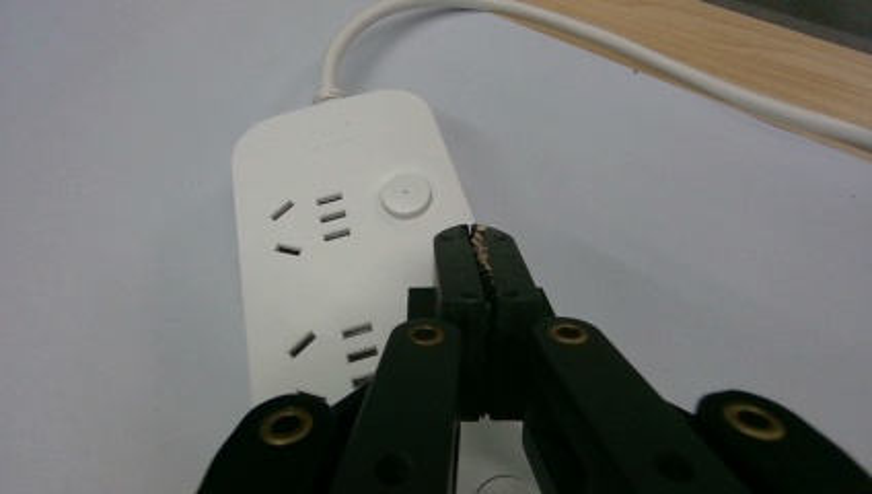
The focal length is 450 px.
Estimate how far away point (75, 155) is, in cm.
18.8
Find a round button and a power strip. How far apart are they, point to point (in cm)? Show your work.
Round button: at (406, 196), depth: about 12.9 cm
Power strip: at (340, 235), depth: about 12.6 cm
Difference across the image: about 2.2 cm
Depth difference = 12.9 - 12.6 = 0.3 cm
Straight-line distance = sqrt(difference across the image^2 + depth difference^2) = sqrt(2.2^2 + 0.3^2) = 2.2 cm
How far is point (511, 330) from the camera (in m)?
0.074
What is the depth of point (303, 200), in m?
0.132
